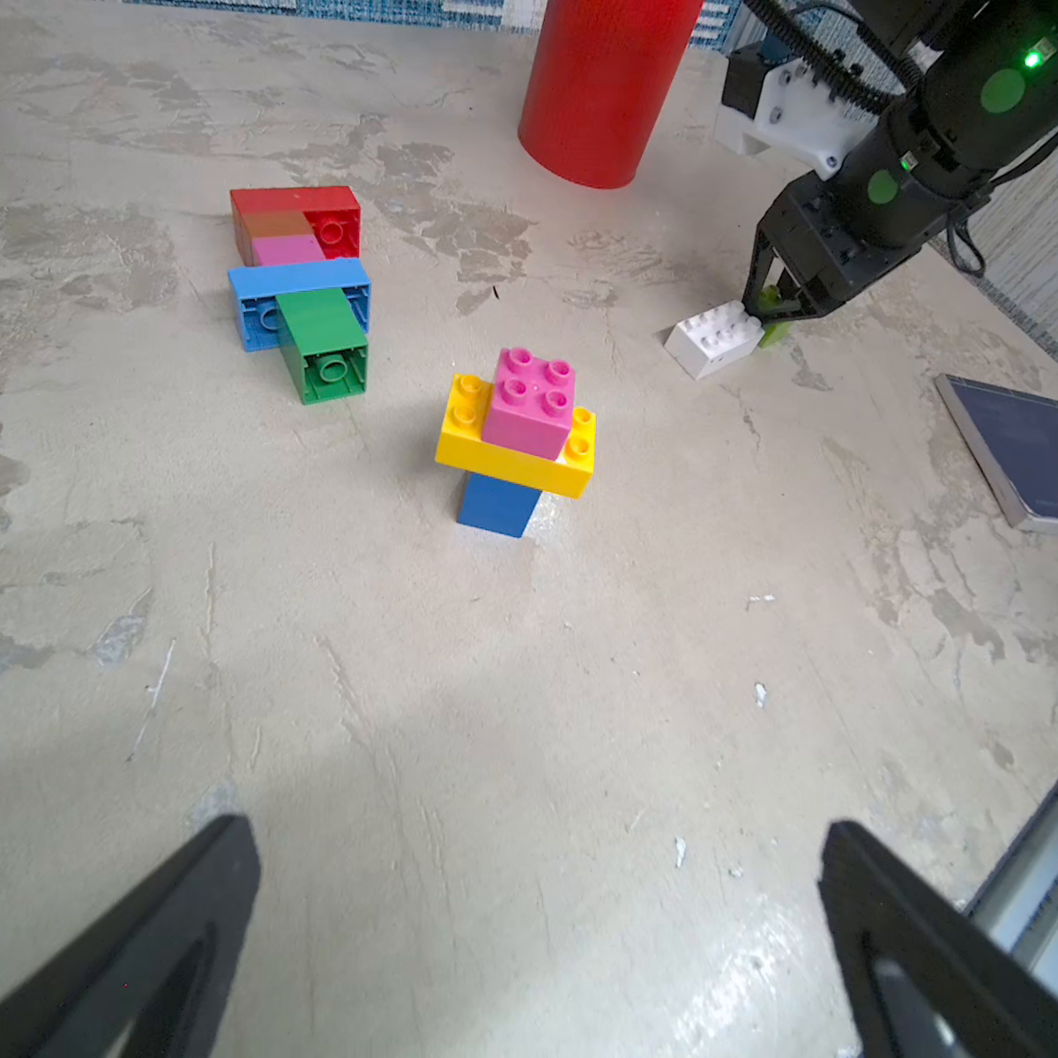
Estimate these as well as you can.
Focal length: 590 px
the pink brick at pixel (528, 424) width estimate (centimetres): 3.0
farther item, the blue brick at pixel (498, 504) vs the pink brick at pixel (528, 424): blue brick
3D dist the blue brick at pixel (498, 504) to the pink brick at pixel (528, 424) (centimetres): 5.4
